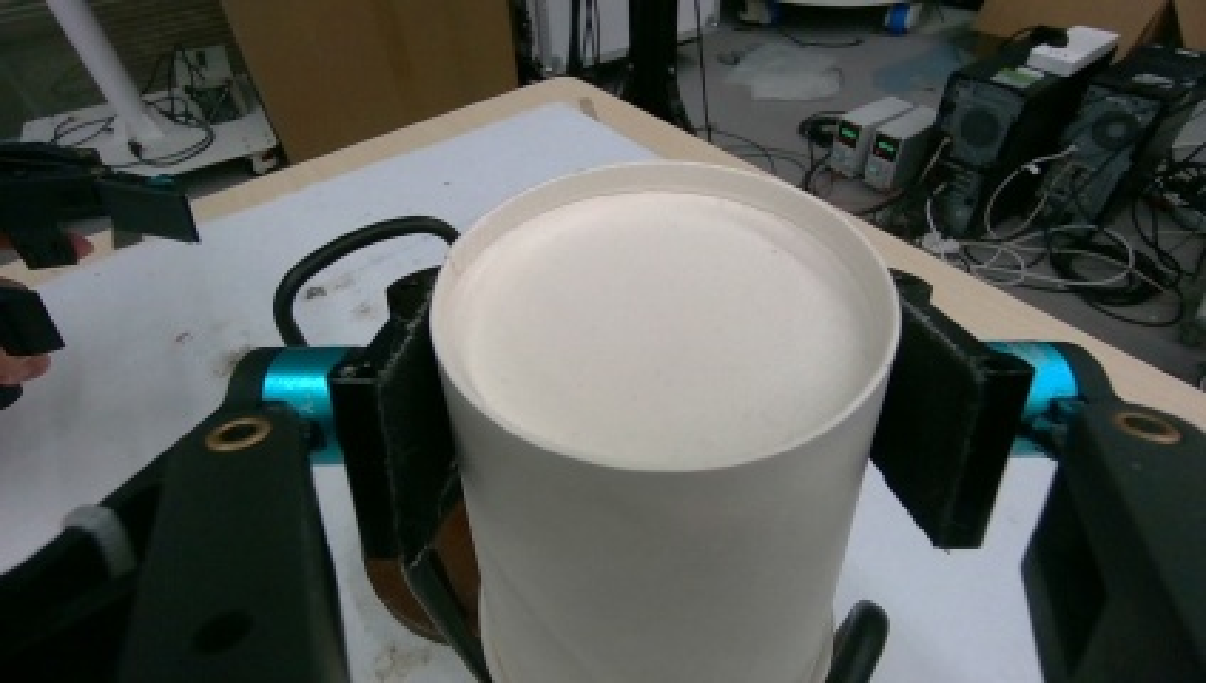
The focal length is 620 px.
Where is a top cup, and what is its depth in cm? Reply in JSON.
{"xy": [661, 414], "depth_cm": 7.3}
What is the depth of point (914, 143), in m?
1.57
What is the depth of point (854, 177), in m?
1.72
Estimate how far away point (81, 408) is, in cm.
33.7
